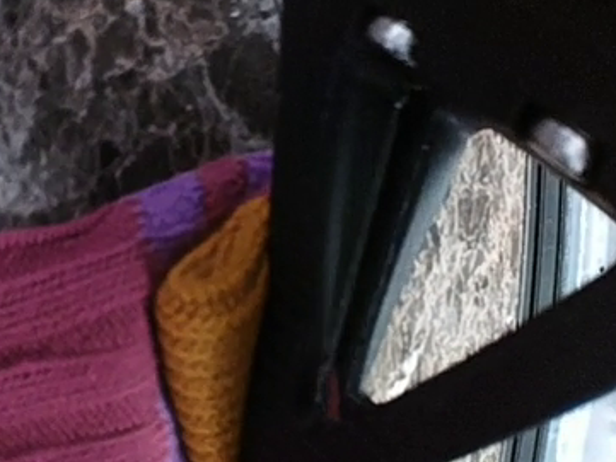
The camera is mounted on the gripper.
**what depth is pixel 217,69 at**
Roughly 8.6 cm.

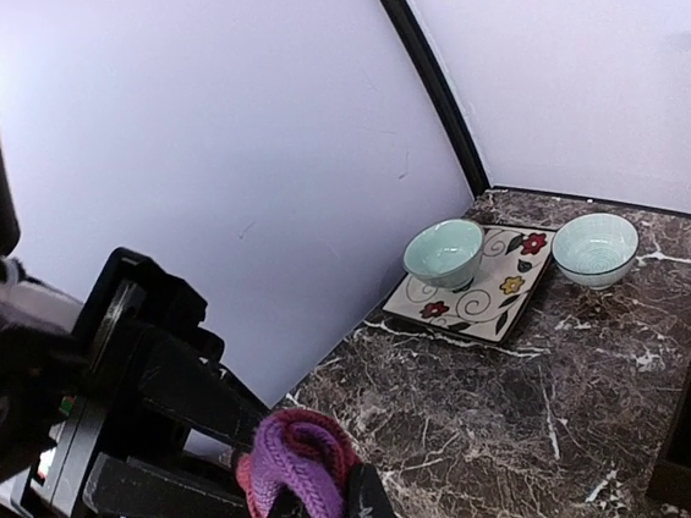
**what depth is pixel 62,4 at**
Roughly 37.0 cm.

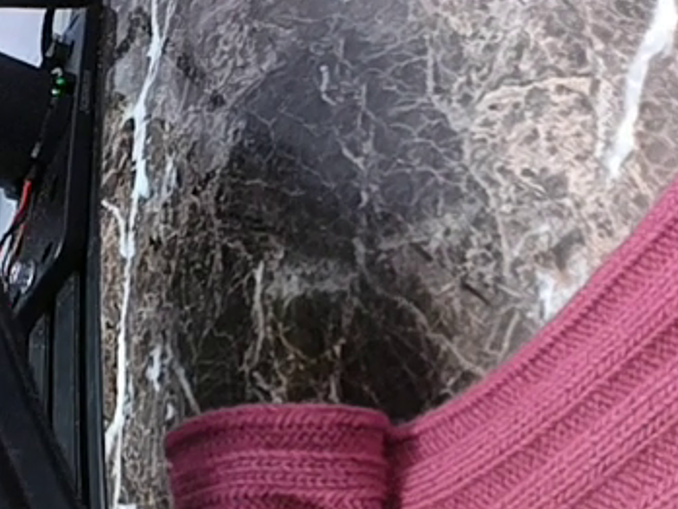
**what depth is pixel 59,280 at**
Roughly 24.1 cm.

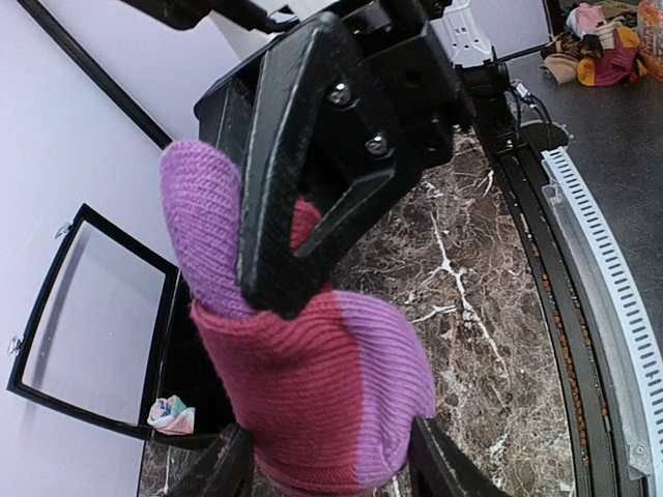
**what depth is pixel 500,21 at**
Roughly 62.0 cm.

